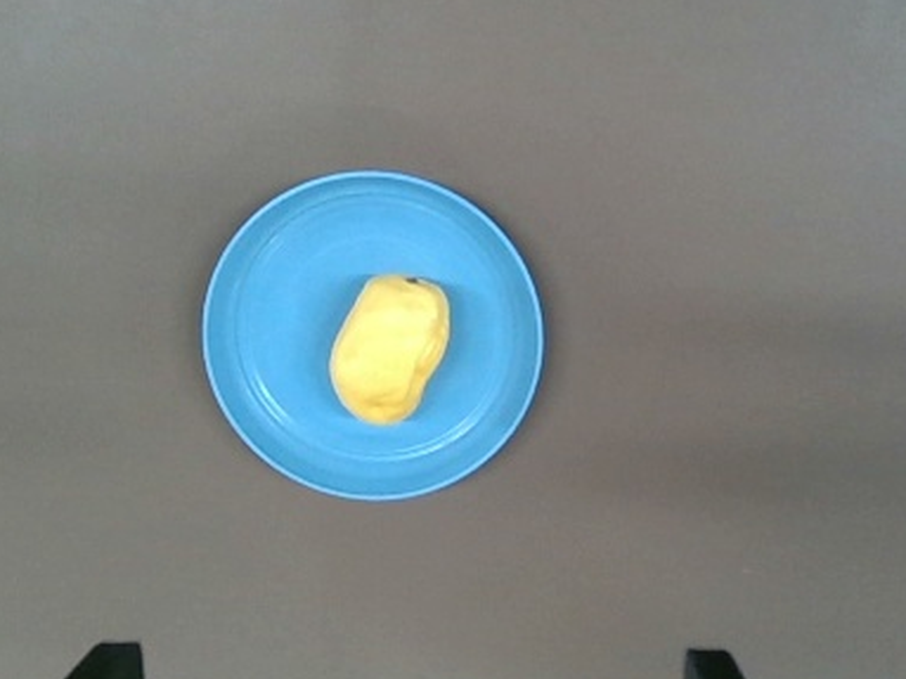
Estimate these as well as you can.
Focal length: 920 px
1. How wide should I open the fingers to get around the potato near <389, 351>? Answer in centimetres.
My estimate is 5.8 centimetres.
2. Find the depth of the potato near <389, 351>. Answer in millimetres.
509 millimetres, roughly.
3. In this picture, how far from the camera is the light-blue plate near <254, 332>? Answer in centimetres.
Looks like 54.8 centimetres.
